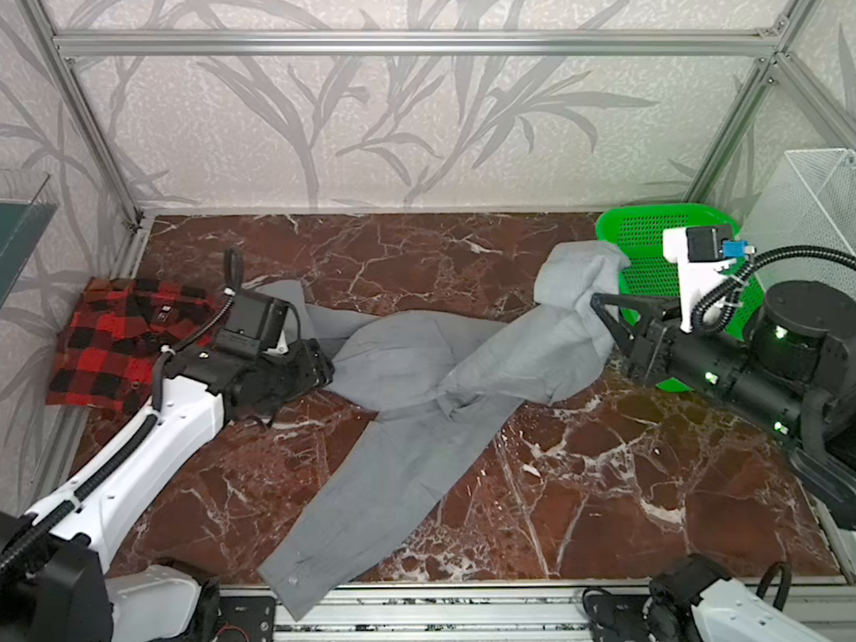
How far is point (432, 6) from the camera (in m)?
0.951
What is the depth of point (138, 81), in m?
1.046
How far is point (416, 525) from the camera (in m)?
0.848
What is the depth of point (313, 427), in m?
0.941
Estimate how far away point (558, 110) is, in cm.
111.0
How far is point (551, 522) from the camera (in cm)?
85.0
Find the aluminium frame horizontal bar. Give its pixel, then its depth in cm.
(64, 40), 96.4 cm
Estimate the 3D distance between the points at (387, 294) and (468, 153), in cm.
33.7
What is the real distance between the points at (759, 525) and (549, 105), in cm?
76.0
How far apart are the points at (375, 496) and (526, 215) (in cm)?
67.8
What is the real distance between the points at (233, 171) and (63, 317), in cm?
42.5
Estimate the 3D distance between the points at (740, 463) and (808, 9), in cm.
71.8
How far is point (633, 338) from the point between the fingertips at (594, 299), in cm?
6.0
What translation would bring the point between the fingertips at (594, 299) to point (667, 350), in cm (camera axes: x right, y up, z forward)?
3.3, -3.9, -8.8
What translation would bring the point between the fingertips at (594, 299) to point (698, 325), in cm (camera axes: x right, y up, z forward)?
4.9, -1.6, -10.8
